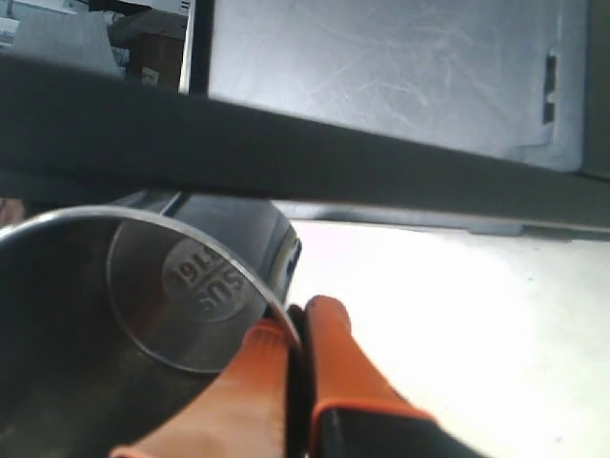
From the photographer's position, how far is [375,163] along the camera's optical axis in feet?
0.226

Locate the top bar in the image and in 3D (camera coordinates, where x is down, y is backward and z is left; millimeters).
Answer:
[286,153], at (-7, -62, 2)

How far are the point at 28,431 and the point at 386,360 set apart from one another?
0.301m

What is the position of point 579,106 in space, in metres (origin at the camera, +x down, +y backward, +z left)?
(-0.022, -0.101, -0.059)

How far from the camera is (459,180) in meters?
0.078

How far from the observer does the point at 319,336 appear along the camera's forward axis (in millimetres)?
95

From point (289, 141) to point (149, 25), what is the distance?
4.639 feet

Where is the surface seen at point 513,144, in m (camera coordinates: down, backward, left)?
(-0.015, -0.112, -0.049)

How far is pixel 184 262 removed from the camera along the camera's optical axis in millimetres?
149

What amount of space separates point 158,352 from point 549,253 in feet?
0.750

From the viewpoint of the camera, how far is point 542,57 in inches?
4.17

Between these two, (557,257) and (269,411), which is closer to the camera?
(269,411)

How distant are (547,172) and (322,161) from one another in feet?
0.173

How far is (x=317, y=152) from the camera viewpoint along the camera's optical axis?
64 millimetres

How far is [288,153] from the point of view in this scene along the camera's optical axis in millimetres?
62

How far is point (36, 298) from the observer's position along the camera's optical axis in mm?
125

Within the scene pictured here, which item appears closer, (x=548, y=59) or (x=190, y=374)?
(x=548, y=59)

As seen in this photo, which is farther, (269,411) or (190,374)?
(190,374)
